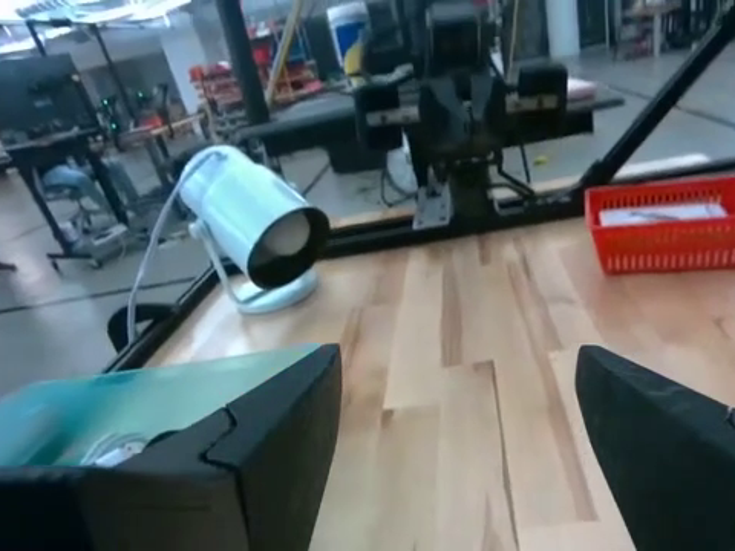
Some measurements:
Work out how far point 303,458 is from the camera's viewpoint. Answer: 8.1 cm.
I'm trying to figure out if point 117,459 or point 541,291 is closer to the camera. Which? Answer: Point 117,459.
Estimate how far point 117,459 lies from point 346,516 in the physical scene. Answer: 20.4 cm.
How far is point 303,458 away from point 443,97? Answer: 45.1 cm.
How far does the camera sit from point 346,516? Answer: 34.1 cm.
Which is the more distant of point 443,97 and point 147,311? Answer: Point 147,311.
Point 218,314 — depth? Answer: 70.5 cm.
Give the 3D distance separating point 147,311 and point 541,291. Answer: 50.9 cm.
